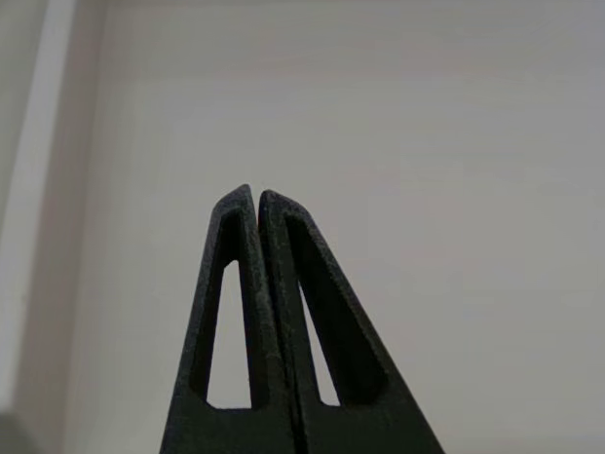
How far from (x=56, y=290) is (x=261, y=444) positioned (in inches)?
8.11

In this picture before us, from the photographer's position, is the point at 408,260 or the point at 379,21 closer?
the point at 408,260

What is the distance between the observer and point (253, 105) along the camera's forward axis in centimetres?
37.1

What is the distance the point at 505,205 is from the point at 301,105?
126mm

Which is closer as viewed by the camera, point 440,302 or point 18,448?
point 18,448

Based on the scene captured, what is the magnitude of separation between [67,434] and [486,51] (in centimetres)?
33.8

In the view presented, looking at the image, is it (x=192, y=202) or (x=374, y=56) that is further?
(x=374, y=56)

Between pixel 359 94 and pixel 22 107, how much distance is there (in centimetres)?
19.5

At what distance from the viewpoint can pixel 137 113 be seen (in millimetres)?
358

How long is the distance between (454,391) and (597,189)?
150 mm

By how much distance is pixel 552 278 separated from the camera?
316 millimetres

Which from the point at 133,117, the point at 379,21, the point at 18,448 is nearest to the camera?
the point at 18,448

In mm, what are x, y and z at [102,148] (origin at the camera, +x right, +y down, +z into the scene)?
(-113, -44, 340)

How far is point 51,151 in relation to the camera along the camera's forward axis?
0.273 metres

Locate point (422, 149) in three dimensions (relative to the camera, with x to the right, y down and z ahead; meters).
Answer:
(0.065, -0.043, 0.360)

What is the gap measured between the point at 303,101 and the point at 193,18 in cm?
10.6

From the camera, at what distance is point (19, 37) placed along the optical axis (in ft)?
1.281

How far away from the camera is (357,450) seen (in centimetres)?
7.8

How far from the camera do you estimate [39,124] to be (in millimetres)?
279

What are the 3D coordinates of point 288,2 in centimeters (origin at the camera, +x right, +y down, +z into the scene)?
(-1.1, -15.4, 43.3)

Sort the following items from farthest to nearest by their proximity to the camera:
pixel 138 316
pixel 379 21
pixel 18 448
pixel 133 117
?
pixel 379 21, pixel 133 117, pixel 138 316, pixel 18 448

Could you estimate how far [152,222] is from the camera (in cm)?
31.3

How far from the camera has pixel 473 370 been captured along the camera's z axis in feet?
0.925
